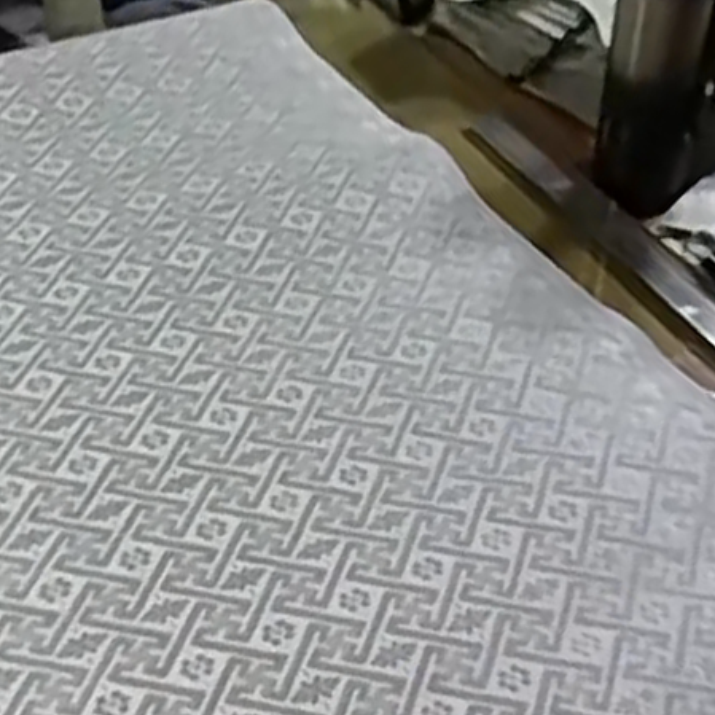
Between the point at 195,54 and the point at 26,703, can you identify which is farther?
the point at 195,54

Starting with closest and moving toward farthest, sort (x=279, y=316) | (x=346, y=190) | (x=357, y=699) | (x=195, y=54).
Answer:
(x=357, y=699), (x=279, y=316), (x=346, y=190), (x=195, y=54)

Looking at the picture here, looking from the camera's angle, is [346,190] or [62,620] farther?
[346,190]

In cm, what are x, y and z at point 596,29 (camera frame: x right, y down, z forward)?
(20.8, -28.5, 99.7)

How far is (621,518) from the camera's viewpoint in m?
0.680

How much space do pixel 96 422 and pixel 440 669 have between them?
280mm

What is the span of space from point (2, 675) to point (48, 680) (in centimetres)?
2.5

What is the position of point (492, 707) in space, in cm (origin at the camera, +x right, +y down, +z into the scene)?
(7.0, 18.2, 59.1)

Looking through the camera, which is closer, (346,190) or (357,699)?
(357,699)

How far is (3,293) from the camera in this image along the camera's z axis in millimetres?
849

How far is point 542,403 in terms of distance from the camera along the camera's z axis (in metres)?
0.754

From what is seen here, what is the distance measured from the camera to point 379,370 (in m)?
0.781

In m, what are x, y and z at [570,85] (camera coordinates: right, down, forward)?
(0.190, -0.243, 1.022)

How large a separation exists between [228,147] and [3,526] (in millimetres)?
418

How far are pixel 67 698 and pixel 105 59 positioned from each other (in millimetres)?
667

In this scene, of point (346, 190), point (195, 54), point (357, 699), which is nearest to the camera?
point (357, 699)

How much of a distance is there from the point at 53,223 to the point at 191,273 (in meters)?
0.131

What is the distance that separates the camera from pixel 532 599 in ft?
2.104

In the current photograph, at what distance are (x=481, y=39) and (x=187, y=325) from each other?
0.467 m

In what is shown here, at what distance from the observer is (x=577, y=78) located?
1005 millimetres

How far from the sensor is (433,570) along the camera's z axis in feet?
2.156

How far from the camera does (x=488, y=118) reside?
1.044 metres

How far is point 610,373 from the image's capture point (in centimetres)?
77.0
